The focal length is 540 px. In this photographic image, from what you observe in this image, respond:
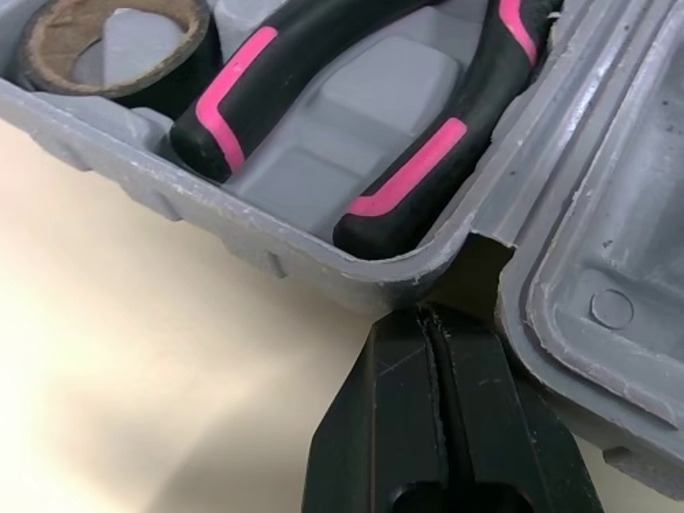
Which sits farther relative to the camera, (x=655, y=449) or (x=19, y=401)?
(x=19, y=401)

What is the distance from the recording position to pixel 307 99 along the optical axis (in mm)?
117

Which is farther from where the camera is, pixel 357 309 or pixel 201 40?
pixel 201 40

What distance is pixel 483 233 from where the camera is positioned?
0.275ft

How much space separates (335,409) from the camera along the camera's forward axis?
67 millimetres

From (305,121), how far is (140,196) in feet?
0.119

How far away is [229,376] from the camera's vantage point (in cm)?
10.1

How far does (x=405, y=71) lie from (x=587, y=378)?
76 mm

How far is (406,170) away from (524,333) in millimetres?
37

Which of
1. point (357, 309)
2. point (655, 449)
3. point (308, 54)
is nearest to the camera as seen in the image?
point (655, 449)

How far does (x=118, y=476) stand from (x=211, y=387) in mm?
21

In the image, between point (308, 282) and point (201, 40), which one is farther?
point (201, 40)

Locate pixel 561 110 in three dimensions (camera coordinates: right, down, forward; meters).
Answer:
(0.040, -0.027, 0.098)

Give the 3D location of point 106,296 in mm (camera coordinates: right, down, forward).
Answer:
(-47, 8, 109)

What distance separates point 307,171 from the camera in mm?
108

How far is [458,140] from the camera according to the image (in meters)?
0.099

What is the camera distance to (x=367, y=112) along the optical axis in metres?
0.113

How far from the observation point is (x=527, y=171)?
9.1 cm

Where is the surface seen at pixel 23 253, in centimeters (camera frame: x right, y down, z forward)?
(-6.5, 0.0, 11.4)

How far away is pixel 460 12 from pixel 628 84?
0.044 m

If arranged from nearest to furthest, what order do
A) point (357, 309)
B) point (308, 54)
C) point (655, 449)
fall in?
point (655, 449) < point (357, 309) < point (308, 54)

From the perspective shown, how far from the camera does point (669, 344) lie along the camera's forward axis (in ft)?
0.284

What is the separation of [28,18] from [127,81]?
0.114ft
